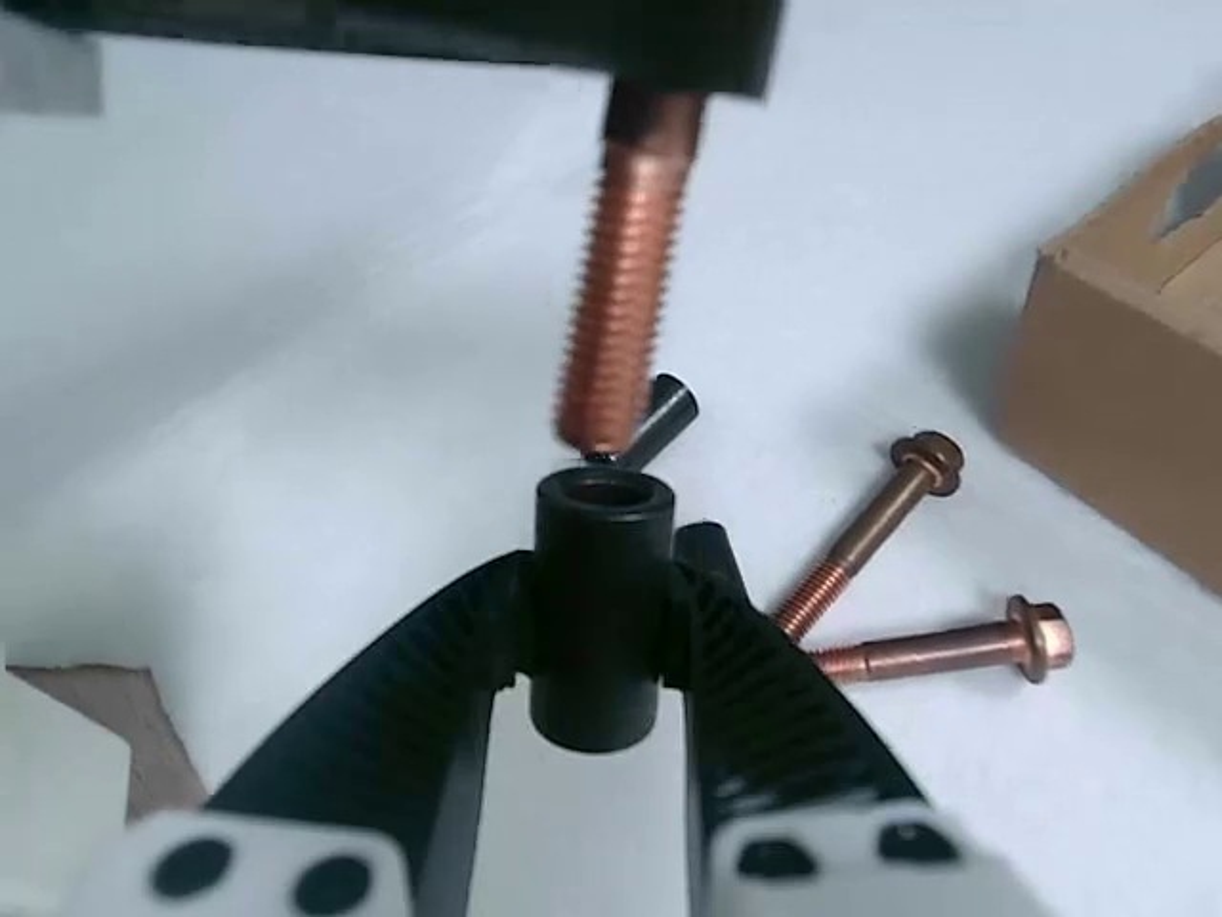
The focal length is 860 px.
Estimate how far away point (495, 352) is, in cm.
29.2
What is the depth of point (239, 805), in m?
0.081
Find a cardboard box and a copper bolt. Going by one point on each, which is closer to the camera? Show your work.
Cardboard box: at (1114, 383), depth ~ 19.8 cm
Copper bolt: at (652, 132), depth ~ 8.3 cm
Compare the depths: 8.3 < 19.8
Closer to the camera: copper bolt
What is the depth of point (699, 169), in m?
0.345
